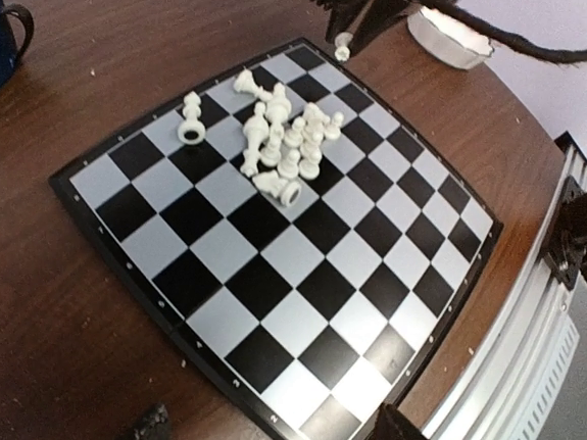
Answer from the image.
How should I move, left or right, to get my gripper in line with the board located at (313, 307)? right
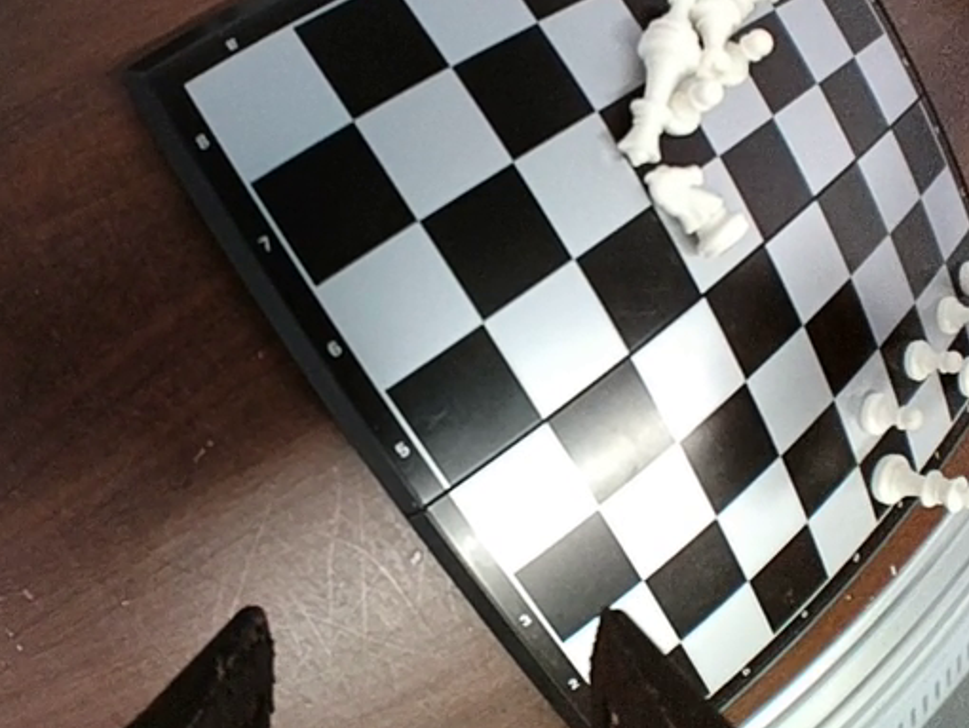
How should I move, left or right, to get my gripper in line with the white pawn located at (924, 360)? right
